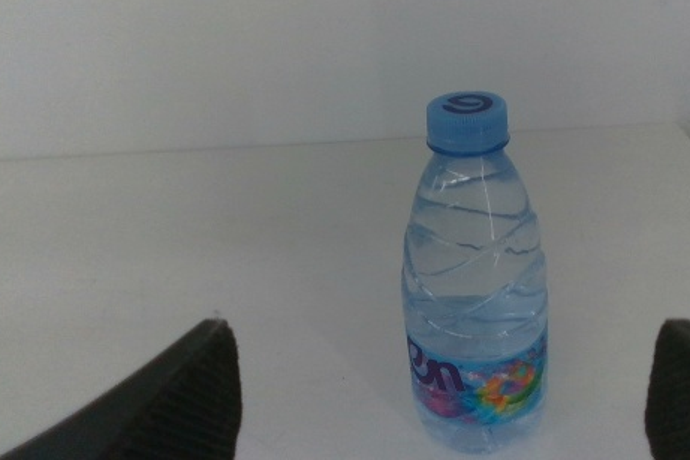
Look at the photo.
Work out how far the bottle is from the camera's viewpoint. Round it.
27 cm.
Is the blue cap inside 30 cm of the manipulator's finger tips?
Yes.
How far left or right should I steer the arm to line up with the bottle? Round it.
Right: 2 cm.
